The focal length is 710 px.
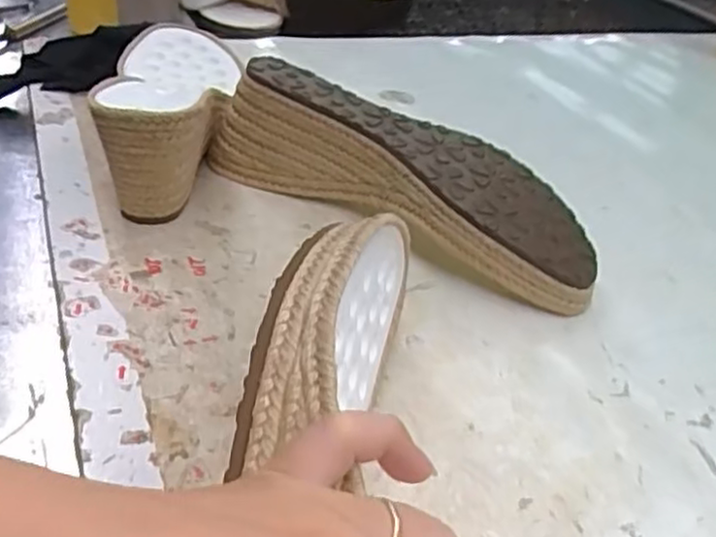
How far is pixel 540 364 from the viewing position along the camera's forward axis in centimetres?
34.7

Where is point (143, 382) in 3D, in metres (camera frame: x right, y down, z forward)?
(-0.093, 0.049, 0.307)

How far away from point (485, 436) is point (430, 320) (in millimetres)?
77

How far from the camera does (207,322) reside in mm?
346

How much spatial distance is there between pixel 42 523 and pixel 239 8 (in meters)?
0.771

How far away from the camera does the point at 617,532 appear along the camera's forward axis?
10.95 inches

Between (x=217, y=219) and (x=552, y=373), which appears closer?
(x=552, y=373)

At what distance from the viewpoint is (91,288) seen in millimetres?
352

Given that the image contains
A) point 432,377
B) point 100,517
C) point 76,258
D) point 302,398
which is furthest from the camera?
point 76,258

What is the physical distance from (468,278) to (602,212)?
0.491 ft

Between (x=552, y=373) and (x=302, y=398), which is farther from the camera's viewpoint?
(x=552, y=373)

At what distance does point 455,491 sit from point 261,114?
257 millimetres

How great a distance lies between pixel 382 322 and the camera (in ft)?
1.047

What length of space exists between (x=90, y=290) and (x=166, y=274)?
0.126ft

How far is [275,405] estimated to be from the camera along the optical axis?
217 millimetres

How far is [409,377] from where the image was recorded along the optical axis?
32.8 cm

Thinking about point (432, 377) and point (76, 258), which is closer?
point (432, 377)

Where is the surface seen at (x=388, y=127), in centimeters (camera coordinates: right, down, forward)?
(1.8, -8.3, 42.0)

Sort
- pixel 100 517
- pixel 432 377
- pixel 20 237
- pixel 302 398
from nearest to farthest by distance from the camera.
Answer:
pixel 100 517 < pixel 302 398 < pixel 432 377 < pixel 20 237

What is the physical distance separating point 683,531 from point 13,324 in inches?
12.63

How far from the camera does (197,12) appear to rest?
811 mm

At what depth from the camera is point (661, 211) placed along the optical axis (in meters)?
0.496

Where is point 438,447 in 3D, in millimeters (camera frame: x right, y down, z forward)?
(34, 75, 299)
